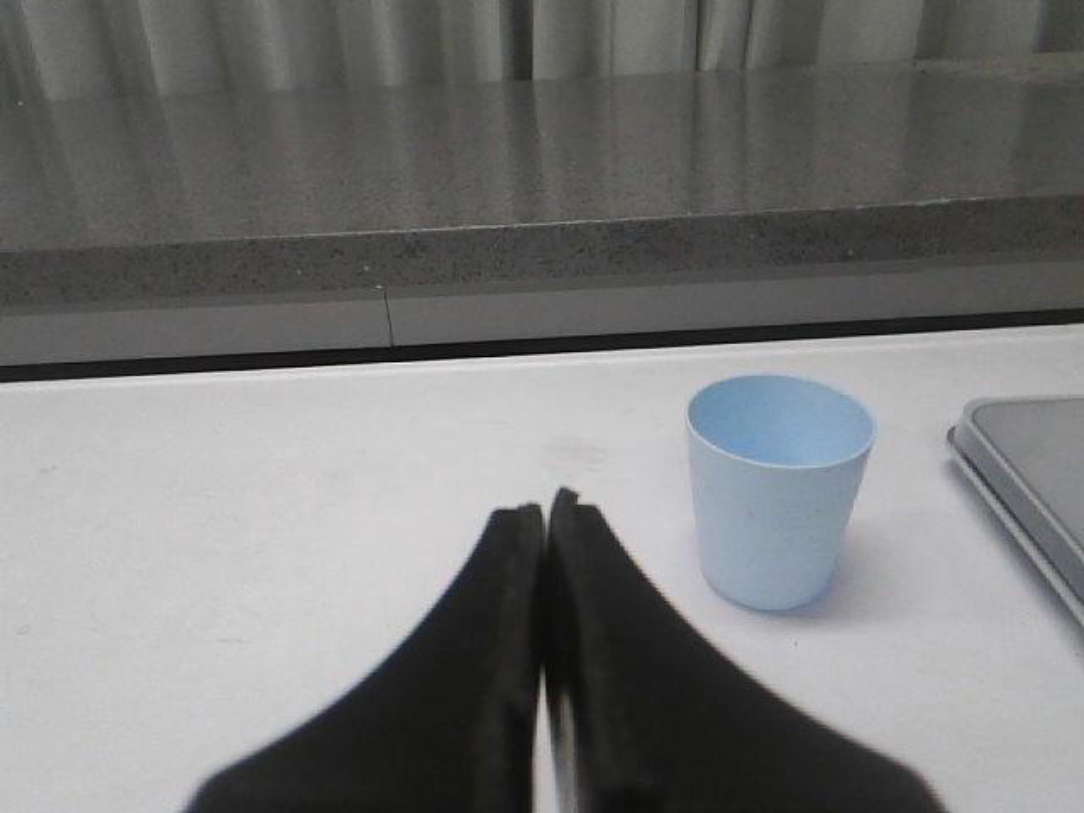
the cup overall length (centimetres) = 10.5
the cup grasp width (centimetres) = 6.6
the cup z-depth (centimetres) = 32.5
